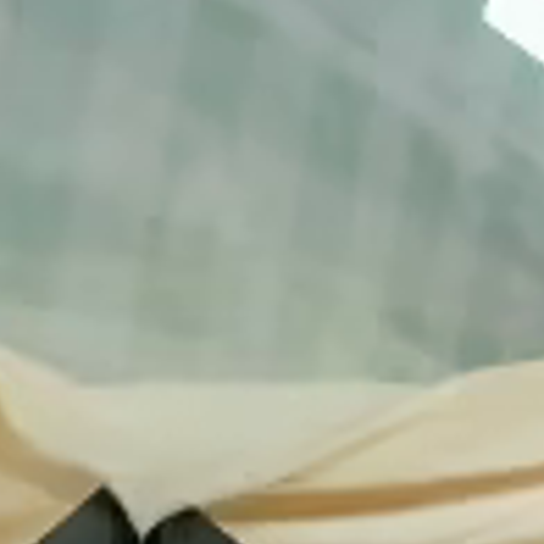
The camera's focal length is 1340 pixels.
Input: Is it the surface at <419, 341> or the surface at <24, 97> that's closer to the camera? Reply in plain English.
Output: Between the surface at <24, 97> and the surface at <419, 341>, the nearer to the camera turns out to be the surface at <24, 97>.
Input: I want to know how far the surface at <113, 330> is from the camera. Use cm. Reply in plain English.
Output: The camera sees the surface at <113, 330> at a depth of 42.8 cm.
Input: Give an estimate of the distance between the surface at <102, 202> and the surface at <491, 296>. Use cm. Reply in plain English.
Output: The surface at <102, 202> and the surface at <491, 296> are 27.6 cm apart.
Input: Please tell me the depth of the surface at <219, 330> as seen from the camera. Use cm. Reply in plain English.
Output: From where the picture was taken, the surface at <219, 330> is about 47.3 cm away.
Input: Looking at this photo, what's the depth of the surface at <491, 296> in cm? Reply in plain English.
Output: The estimated depth of the surface at <491, 296> from the camera is 64.5 cm.
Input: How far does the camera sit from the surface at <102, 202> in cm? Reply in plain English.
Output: Along the camera's viewing axis, the surface at <102, 202> is 42.1 cm out.
